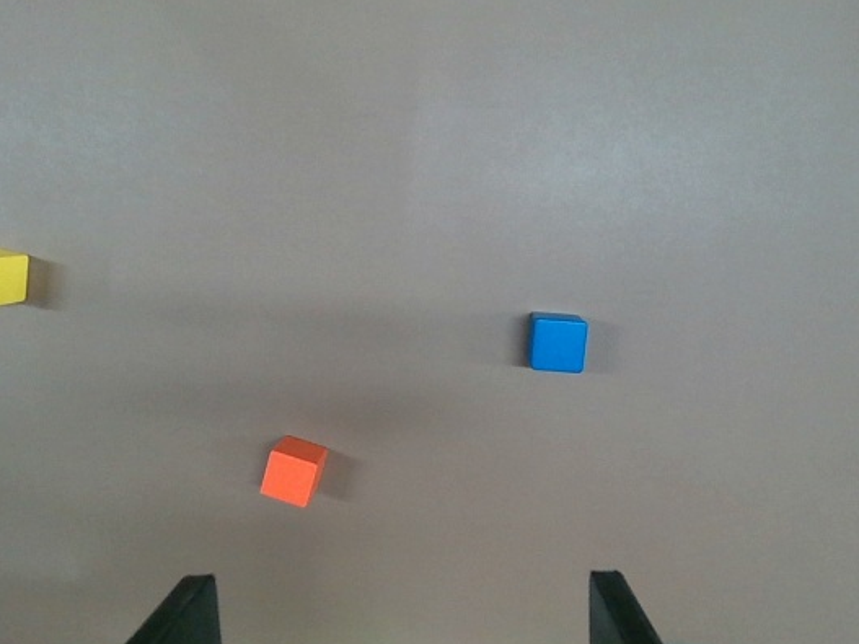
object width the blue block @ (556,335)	5.2 centimetres
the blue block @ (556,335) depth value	59.2 centimetres
